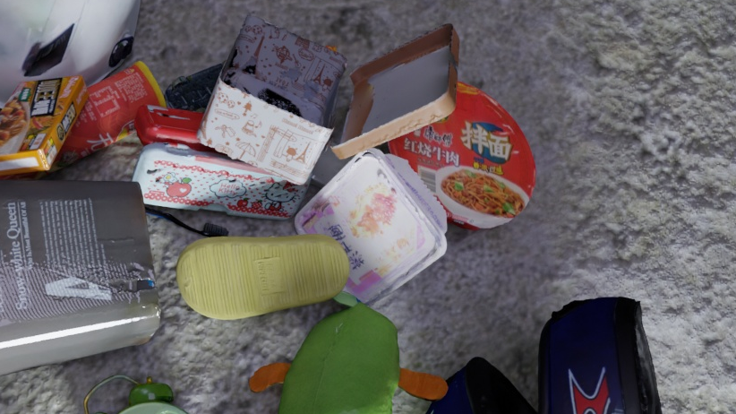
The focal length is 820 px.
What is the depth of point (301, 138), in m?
0.810
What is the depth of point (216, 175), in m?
0.877
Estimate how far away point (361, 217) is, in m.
0.876
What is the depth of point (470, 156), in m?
0.930
